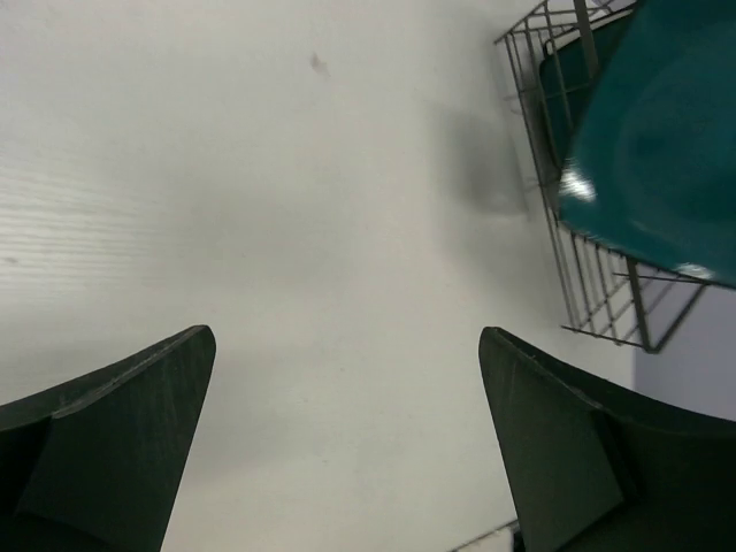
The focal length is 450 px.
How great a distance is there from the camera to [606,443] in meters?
0.07

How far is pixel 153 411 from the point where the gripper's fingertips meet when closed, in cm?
6.3

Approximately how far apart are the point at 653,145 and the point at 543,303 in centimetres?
28.6

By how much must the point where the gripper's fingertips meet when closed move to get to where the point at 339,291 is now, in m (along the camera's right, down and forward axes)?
(-0.013, -0.010, 0.218)

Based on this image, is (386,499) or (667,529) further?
(386,499)

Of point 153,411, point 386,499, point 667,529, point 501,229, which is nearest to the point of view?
point 667,529

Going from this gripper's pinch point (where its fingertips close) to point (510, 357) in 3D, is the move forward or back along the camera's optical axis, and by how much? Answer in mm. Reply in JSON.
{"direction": "back", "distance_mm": 30}

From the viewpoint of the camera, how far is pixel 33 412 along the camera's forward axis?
7.7 centimetres

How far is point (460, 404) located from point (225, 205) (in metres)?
0.30

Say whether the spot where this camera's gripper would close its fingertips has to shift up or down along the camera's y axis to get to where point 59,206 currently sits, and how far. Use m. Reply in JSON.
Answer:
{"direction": "up", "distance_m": 0.060}

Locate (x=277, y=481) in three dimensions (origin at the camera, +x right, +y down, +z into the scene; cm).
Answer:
(-6.3, 14.7, 33.2)

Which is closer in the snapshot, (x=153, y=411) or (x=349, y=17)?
(x=153, y=411)

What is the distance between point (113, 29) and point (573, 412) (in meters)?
0.32

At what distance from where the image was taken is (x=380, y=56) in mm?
397

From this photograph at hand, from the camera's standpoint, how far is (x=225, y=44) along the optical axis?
0.31 metres

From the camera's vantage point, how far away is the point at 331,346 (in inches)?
14.28

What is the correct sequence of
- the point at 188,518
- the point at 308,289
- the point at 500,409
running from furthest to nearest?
the point at 308,289 > the point at 188,518 > the point at 500,409

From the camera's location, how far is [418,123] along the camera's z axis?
0.42m

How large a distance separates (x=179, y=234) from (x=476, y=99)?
0.35 metres

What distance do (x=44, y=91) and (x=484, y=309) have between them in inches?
16.27

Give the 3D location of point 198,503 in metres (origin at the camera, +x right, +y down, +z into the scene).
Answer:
(-0.109, 0.146, 0.296)

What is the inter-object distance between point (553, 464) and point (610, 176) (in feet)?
0.92

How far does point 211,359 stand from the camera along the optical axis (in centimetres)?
14.8

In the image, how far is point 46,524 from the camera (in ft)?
0.24

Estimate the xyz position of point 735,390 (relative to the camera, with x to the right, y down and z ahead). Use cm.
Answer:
(56.7, 16.3, 67.6)

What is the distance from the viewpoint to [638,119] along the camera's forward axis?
29.8cm

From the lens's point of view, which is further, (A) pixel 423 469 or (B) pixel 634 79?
(A) pixel 423 469
